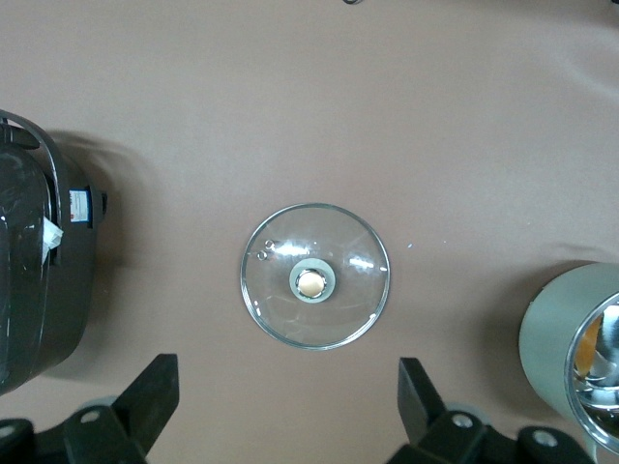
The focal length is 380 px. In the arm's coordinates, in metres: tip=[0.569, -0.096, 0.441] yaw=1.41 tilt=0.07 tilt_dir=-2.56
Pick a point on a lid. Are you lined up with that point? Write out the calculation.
Lid: at (314, 266)
Spot straight below the gripper: (319, 266)
Error right in the picture ≈ -0.006 m
Error up in the picture ≈ 0.001 m
Picture right, in the arm's axes = (cos(yaw), sin(yaw)) = (cos(1.41), sin(1.41)) = (0.160, 0.987)
Picture up, in the arm's axes = (-sin(yaw), cos(yaw)) = (-0.987, 0.160)
Move = error right × picture right + error up × picture up = -0.006 × (0.160, 0.987) + 0.001 × (-0.987, 0.160) = (-0.002, -0.006) m
Goal = tip + move = (0.569, -0.096) + (-0.002, -0.006) = (0.567, -0.102) m
Length of the move = √((-0.002)² + (-0.006)²) = 0.006 m
Lined up (within 0.02 m)? 0.006 < 0.02, so yes
